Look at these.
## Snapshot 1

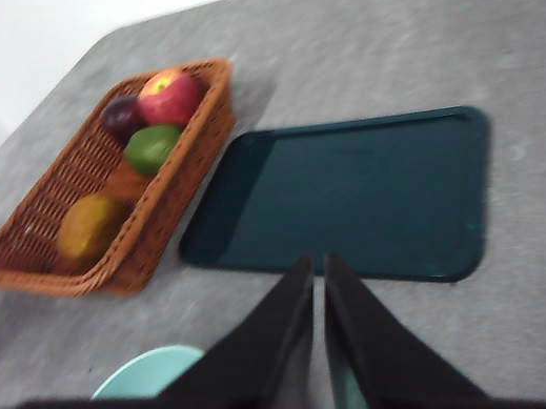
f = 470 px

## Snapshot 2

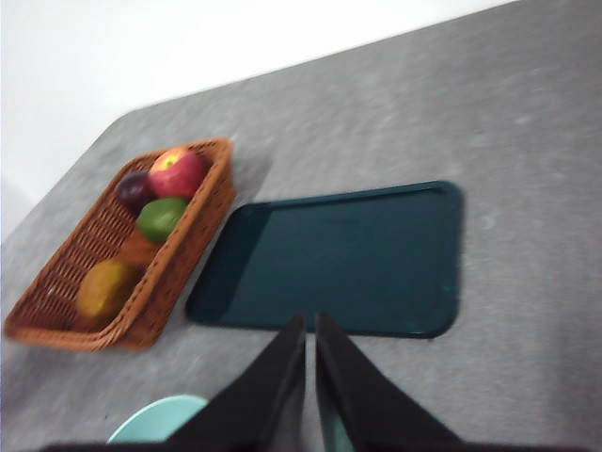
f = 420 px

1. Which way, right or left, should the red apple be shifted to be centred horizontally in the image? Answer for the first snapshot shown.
right
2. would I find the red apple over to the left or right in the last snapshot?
left
